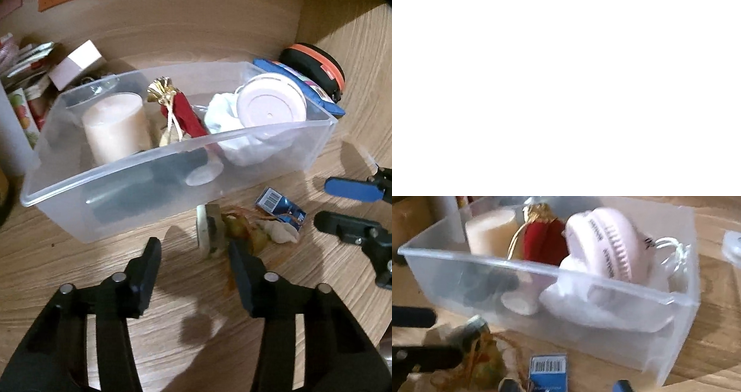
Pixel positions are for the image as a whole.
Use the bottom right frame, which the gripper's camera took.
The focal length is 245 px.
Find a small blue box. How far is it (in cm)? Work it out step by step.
Pixel: (549, 386)
Edges: (531, 385), (567, 385)
Size in the image = 567 − 531 = 36 px
Real size ≈ 2.5 cm
Depth = focal length × real size ÷ size in the image = 245 × 2.5 ÷ 36 = 17.0 cm
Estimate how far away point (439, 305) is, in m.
0.240
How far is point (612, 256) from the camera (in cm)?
12.4
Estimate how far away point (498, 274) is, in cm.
15.8
